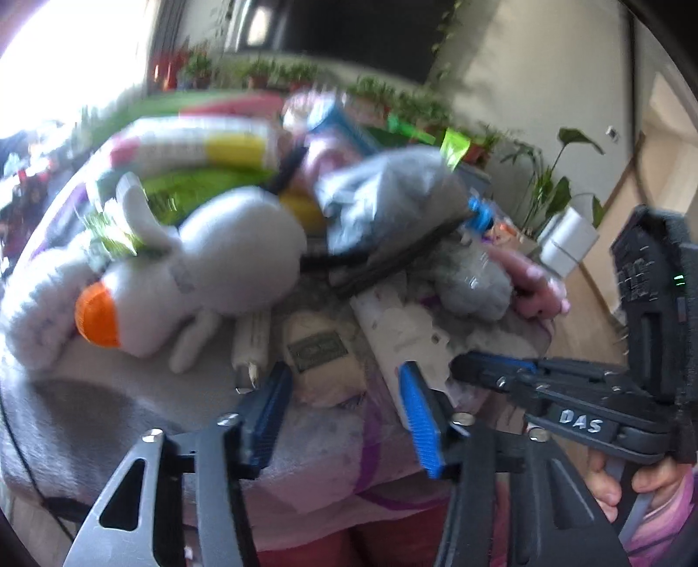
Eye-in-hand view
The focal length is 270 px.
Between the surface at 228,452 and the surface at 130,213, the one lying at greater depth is the surface at 130,213.
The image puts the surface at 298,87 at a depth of 1.283 m.
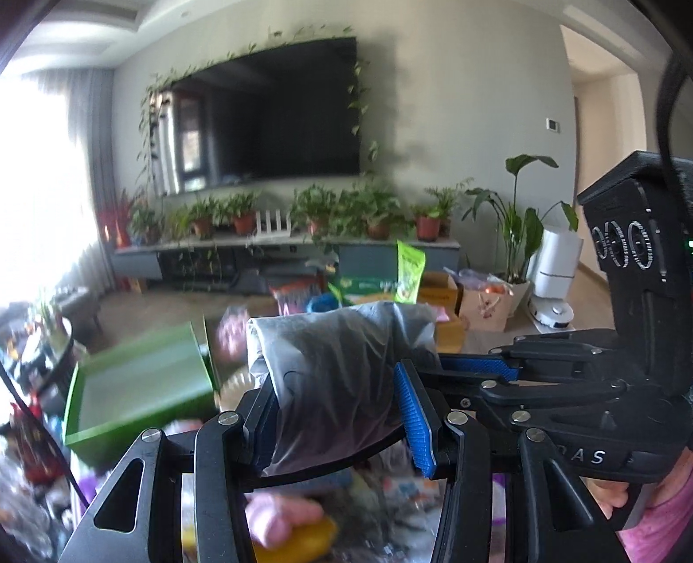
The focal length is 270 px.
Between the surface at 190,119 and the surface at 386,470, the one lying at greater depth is the surface at 190,119.
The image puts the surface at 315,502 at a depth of 0.191 m.
